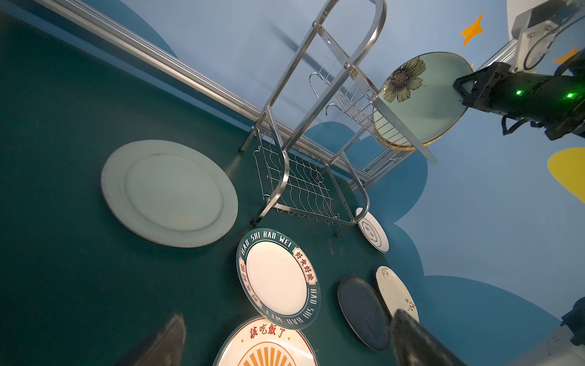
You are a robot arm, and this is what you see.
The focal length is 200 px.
Prompt: Are the camera and the spot at pixel 492,116 more than 30 cm apart?
Response: yes

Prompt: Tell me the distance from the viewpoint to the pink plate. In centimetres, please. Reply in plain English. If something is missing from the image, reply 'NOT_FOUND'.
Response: NOT_FOUND

Prompt: distance from camera to the spot at pixel 83,105, in centimetres? Reply in plain English.
Response: 36.0 cm or so.

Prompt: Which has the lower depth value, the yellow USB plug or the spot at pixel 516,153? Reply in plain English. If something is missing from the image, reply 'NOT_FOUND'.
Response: NOT_FOUND

Prompt: What is the distance between the camera and the pale green floral plate, in centimetres? Reply in plain English. If something is missing from the image, reply 'NOT_FOUND'.
Response: That's 46.9 cm.

